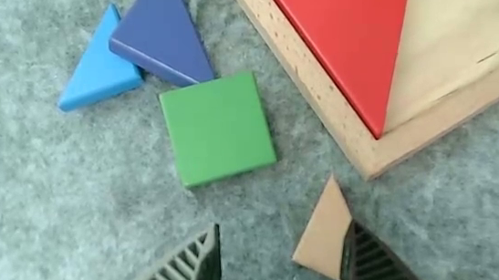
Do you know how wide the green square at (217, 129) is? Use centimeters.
approximately 3.1 cm
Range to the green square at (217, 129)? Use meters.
approximately 0.131 m
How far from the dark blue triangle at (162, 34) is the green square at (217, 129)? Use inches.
approximately 1.7 in
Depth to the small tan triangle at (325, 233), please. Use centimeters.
approximately 13.0 cm
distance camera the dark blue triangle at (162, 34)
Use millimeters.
approximately 145 mm
